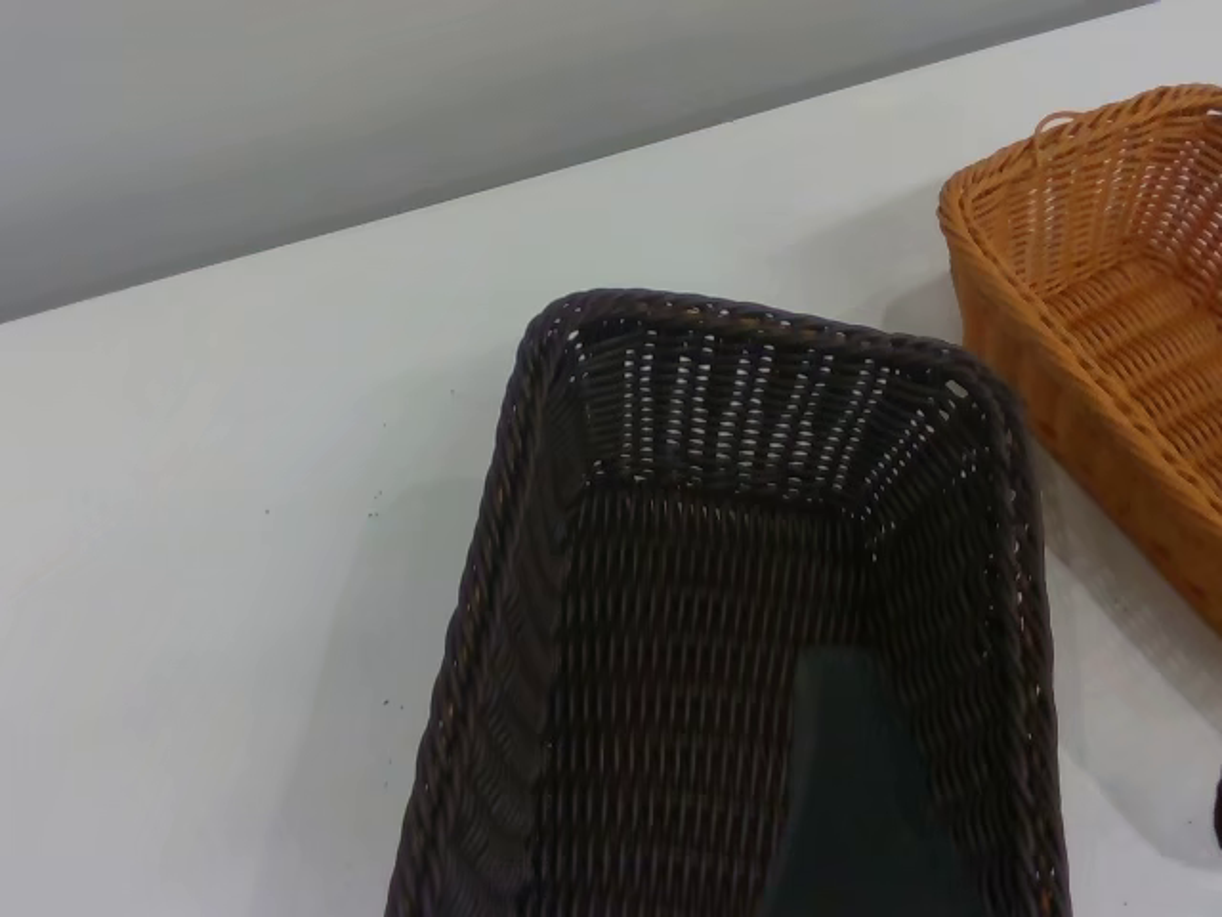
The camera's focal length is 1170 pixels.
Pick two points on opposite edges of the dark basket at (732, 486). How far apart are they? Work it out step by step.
Actual span: about 20.7 cm
Edges: (459, 603), (1045, 603)
Span in the image = 1045 - 459 = 586 px
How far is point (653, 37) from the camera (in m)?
0.743
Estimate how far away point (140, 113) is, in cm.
63.1
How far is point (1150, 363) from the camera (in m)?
0.612
